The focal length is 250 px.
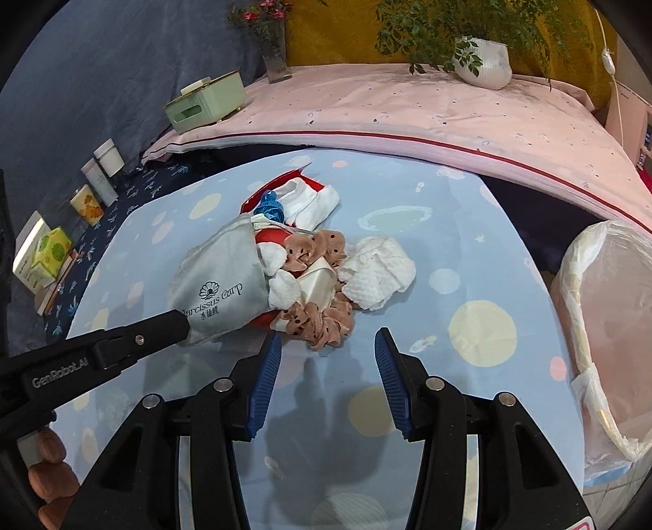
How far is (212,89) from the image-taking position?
416mm

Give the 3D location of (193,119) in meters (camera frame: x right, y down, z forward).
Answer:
(-0.331, -0.382, 0.474)

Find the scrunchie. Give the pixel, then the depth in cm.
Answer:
(322,322), 15.4 cm

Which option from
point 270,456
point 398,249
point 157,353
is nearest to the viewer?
point 270,456

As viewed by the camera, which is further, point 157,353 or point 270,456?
point 157,353

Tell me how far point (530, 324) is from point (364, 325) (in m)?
0.130

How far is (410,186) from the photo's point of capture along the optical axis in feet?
0.840

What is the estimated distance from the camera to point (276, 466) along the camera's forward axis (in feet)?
0.413

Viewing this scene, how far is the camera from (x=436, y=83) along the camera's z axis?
42.2 cm

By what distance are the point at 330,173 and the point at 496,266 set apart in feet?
0.723

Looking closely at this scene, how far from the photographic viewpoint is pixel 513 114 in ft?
0.946

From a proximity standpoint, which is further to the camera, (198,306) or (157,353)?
(157,353)

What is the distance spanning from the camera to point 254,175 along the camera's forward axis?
340 millimetres

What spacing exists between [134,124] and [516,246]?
1.068 m

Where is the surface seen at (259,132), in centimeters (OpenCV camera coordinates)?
(-11.8, -24.6, 37.8)

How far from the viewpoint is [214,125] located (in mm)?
455

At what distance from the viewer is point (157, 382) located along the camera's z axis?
0.579 feet

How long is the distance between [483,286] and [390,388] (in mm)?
130
